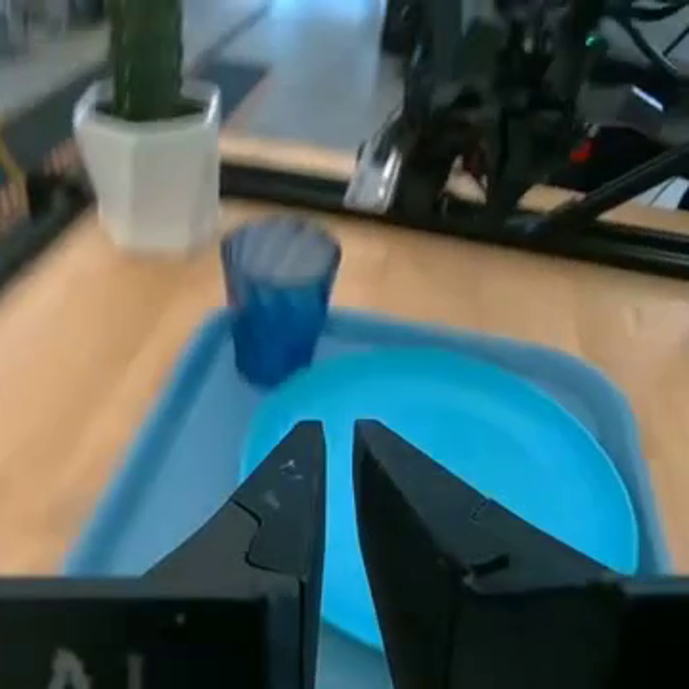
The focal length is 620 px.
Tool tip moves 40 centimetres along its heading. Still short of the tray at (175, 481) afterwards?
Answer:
nope
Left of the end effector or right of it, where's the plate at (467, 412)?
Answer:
right
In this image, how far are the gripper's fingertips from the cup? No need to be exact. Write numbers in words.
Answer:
thirty-six centimetres
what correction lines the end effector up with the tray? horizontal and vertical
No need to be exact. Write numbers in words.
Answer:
nine centimetres left and seventeen centimetres down
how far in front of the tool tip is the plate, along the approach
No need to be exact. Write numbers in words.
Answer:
thirty-three centimetres
